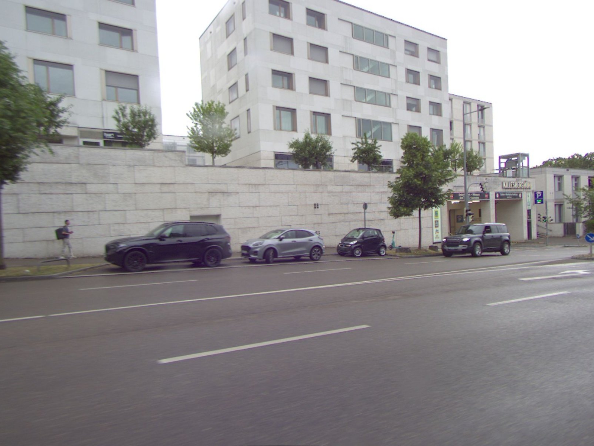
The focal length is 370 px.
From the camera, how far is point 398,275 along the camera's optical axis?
10.8 metres

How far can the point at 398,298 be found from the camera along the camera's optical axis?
744cm

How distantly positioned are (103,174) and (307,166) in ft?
45.9

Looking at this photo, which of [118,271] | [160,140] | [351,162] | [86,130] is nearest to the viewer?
[118,271]

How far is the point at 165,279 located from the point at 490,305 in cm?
828

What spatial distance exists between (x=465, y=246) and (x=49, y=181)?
21.9 meters

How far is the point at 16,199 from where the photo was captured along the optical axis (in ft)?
54.7

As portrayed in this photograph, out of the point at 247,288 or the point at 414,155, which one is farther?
the point at 414,155

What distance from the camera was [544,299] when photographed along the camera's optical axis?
7586 millimetres

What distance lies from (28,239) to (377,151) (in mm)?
30412

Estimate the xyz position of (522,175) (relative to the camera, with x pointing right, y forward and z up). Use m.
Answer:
(26.66, 44.59, 5.33)

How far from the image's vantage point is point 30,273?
11030 millimetres

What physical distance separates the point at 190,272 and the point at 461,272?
28.5 feet

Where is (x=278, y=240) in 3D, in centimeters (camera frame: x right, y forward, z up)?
(-86, 1655, -76)

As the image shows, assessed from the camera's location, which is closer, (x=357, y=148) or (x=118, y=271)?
(x=118, y=271)

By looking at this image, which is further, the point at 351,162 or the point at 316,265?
the point at 351,162

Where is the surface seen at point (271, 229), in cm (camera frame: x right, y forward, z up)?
(-174, 2471, -46)

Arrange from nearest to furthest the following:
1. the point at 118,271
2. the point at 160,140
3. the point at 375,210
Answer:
1. the point at 118,271
2. the point at 160,140
3. the point at 375,210

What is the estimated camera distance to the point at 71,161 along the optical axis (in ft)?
59.1

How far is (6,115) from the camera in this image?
36.6 feet

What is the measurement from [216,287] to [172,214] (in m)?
13.4

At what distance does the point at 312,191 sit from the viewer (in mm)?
26620

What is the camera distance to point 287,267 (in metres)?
14.0
